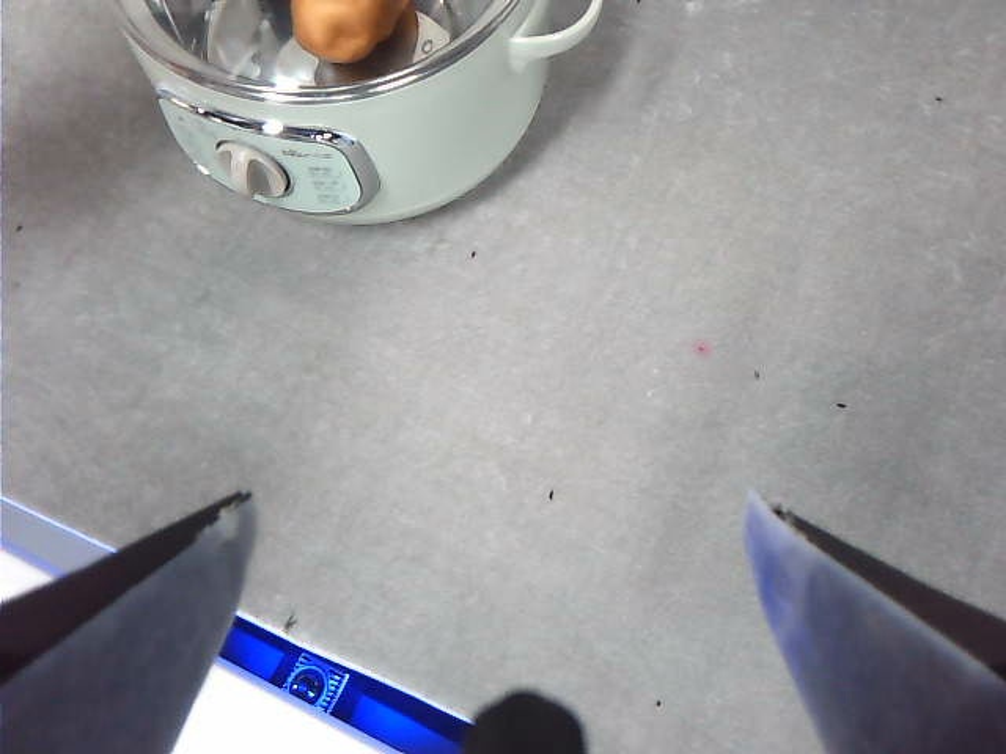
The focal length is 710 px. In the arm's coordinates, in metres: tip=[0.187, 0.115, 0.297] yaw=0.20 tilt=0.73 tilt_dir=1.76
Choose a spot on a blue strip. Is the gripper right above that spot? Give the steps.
Blue strip: pixel (316, 684)
Spot straight below the gripper: (505, 598)
Error right in the image ≈ -0.103 m
Error up in the image ≈ -0.045 m
Image right, in the arm's axes = (cos(yaw), sin(yaw)) = (cos(0.20), sin(0.20)) = (0.980, 0.199)
Image up, in the arm's axes = (-sin(yaw), cos(yaw)) = (-0.199, 0.980)
Move = error right × image right + error up × image up = -0.103 × (0.980, 0.199) + (-0.045) × (-0.199, 0.980) = (-0.092, -0.065) m
Goal = tip + move = (0.187, 0.115) + (-0.092, -0.065) = (0.095, 0.050) m
Distance to move = √((-0.092)² + (-0.065)²) = 0.113 m
Lined up (within 0.02 m)? 0.113 ≥ 0.02, so no
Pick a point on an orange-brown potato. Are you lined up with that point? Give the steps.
Orange-brown potato: pixel (349, 24)
Spot straight below the gripper: (505, 598)
Error right in the image ≈ -0.091 m
Error up in the image ≈ 0.296 m
Image right, in the arm's axes = (cos(yaw), sin(yaw)) = (cos(0.20), sin(0.20)) = (0.980, 0.199)
Image up, in the arm's axes = (-sin(yaw), cos(yaw)) = (-0.199, 0.980)
Move = error right × image right + error up × image up = -0.091 × (0.980, 0.199) + 0.296 × (-0.199, 0.980) = (-0.148, 0.272) m
Goal = tip + move = (0.187, 0.115) + (-0.148, 0.272) = (0.039, 0.387) m
Distance to move = √((-0.148)² + 0.272²) = 0.310 m
Lined up (within 0.02 m)? 0.310 ≥ 0.02, so no
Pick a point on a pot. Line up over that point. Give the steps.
Pot: pixel (426, 150)
Spot straight below the gripper: (505, 598)
Error right in the image ≈ -0.048 m
Error up in the image ≈ 0.233 m
Image right, in the arm's axes = (cos(yaw), sin(yaw)) = (cos(0.20), sin(0.20)) = (0.980, 0.199)
Image up, in the arm's axes = (-sin(yaw), cos(yaw)) = (-0.199, 0.980)
Move = error right × image right + error up × image up = -0.048 × (0.980, 0.199) + 0.233 × (-0.199, 0.980) = (-0.093, 0.219) m
Goal = tip + move = (0.187, 0.115) + (-0.093, 0.219) = (0.094, 0.334) m
Distance to move = √((-0.093)² + 0.219²) = 0.238 m
Lined up already (within 0.02 m)? 0.238 ≥ 0.02, so no
